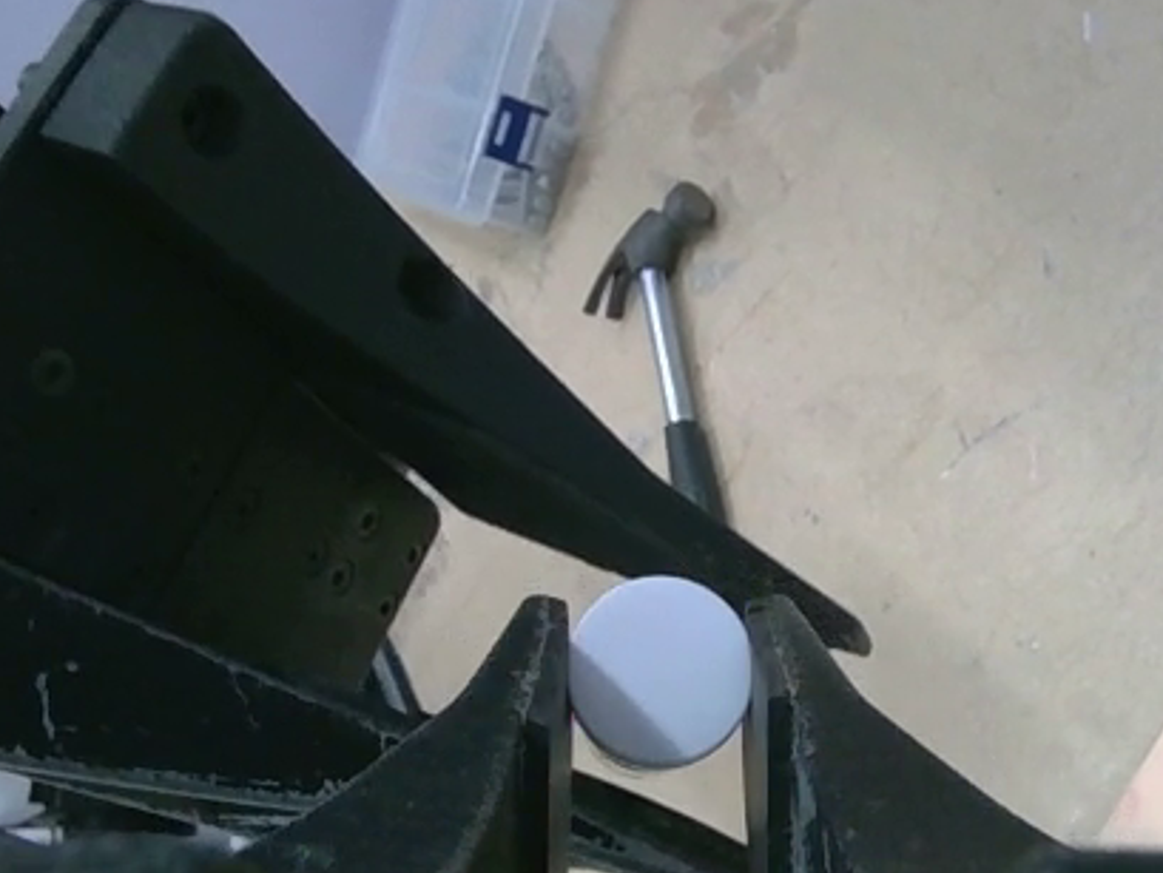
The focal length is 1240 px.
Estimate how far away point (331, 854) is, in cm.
8.1
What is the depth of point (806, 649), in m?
0.14
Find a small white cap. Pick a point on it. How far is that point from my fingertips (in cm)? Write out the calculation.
Where the fingertips would meet: at (660, 708), depth ≈ 14.8 cm
Small white cap: at (658, 641), depth ≈ 12.9 cm
Forward = object depth - fingertip depth = 12.9 - 14.8 = -1.9 cm
Right of the fingertips ≈ 0.0 cm
Down from the fingertips ≈ -1.0 cm
Distance = √(forward² + right² + down²) = √((-1.9)² + 0.0² + (-1.0)²) = 2.1 cm
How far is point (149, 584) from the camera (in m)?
0.16
